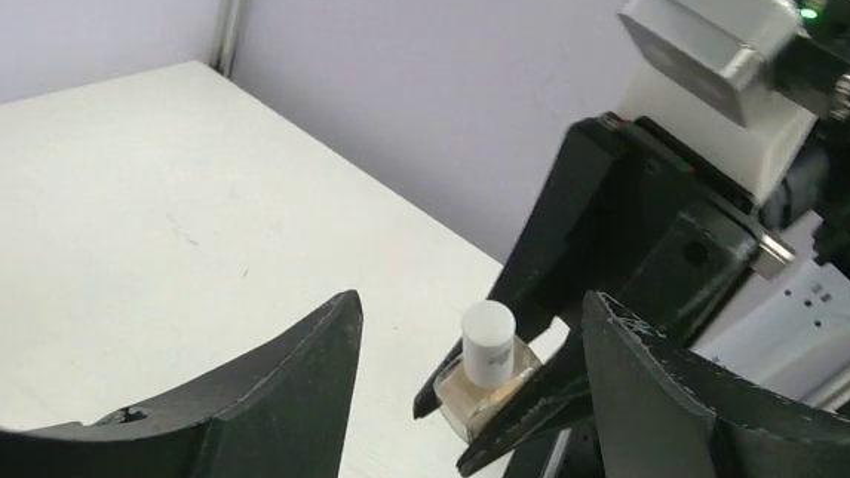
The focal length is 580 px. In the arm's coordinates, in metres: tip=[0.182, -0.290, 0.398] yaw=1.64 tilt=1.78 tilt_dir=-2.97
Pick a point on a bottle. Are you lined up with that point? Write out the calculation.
Bottle: at (478, 389)
Spot straight below the gripper: below the image
Offset right in the image ≈ 0.024 m
Offset up in the image ≈ 0.014 m
Image right, in the arm's axes = (cos(yaw), sin(yaw)) = (cos(1.64), sin(1.64)) = (-0.069, 0.998)
Image up, in the arm's axes = (-sin(yaw), cos(yaw)) = (-0.998, -0.069)
Move = offset right × image right + offset up × image up = 0.024 × (-0.069, 0.998) + 0.014 × (-0.998, -0.069) = (-0.016, 0.023) m
Goal = tip + move = (0.182, -0.290) + (-0.016, 0.023) = (0.166, -0.267) m
Length of the move = √((-0.016)² + 0.023²) = 0.028 m
Lined up (within 0.02 m)? 0.028 ≥ 0.02, so no
